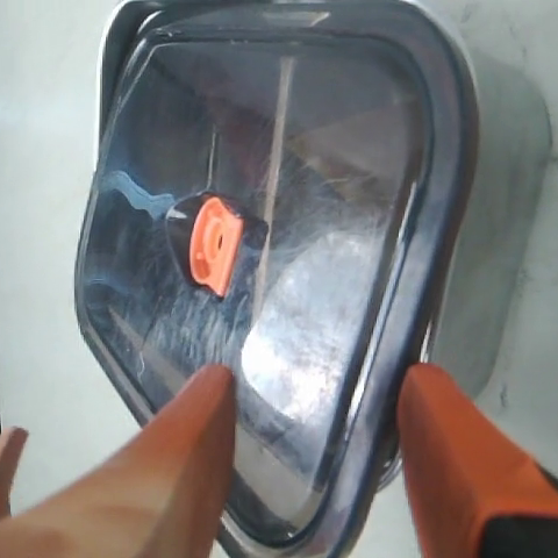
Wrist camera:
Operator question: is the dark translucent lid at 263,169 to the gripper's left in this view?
yes
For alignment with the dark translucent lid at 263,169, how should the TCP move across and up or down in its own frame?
left 1.7 centimeters, up 3.7 centimeters
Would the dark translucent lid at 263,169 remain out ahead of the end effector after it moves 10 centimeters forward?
no
